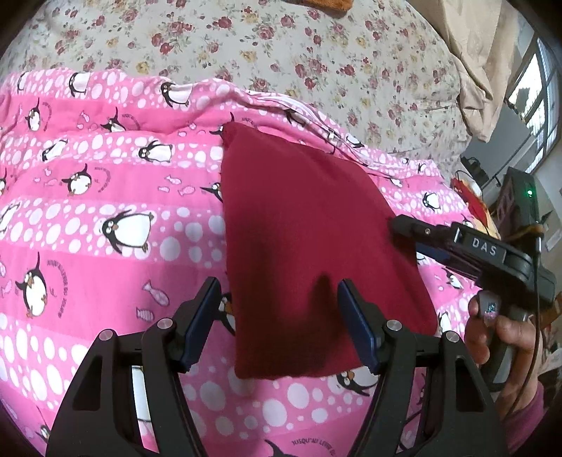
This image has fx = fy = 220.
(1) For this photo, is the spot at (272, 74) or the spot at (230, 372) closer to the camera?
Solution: the spot at (230, 372)
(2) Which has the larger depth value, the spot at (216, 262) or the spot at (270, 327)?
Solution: the spot at (216, 262)
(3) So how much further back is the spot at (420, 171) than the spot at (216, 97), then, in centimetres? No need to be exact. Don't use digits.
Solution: twenty centimetres
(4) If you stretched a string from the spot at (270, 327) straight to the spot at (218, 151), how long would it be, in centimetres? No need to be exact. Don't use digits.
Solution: twenty-five centimetres
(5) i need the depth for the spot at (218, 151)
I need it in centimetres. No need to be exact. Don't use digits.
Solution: twenty-eight centimetres
